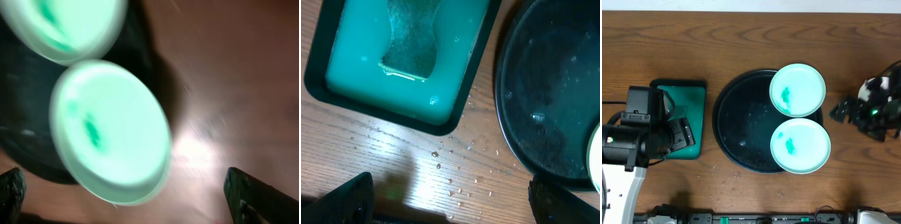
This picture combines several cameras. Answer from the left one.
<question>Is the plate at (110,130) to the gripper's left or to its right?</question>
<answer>left</answer>
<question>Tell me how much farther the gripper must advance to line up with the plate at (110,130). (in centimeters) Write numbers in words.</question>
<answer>sixteen centimetres</answer>
